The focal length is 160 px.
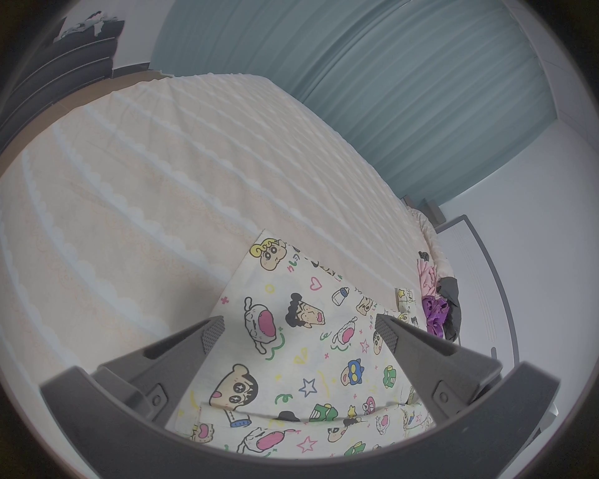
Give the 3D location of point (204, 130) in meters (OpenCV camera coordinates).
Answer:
(-0.175, -0.202, 0.238)

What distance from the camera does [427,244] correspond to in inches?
40.00

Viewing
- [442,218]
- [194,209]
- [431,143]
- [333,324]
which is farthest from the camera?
[442,218]

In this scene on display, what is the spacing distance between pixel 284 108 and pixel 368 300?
29.06 inches

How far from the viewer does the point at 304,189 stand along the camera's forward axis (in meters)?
0.336

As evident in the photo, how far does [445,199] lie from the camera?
1376mm

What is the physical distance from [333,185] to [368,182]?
0.395 m

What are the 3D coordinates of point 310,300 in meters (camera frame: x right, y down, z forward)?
(0.016, 0.083, 0.214)

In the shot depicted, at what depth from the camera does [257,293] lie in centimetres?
17.3

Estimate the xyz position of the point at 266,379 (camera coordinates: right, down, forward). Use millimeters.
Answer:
(-33, 140, 129)

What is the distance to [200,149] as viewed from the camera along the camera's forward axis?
0.215 meters

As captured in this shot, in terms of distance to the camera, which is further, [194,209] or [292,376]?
[194,209]

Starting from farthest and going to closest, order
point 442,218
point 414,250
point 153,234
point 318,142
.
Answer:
point 442,218 > point 414,250 > point 318,142 > point 153,234

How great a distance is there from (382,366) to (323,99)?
145.6cm

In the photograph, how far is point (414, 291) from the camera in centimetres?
48.6

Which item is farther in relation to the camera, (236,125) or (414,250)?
(414,250)

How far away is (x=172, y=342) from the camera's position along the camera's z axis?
49 millimetres

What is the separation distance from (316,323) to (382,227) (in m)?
0.467

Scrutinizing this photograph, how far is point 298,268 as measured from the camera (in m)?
0.225

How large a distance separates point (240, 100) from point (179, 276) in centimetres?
51.7

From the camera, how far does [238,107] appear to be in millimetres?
350

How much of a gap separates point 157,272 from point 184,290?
1.23 inches

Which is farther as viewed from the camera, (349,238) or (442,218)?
(442,218)
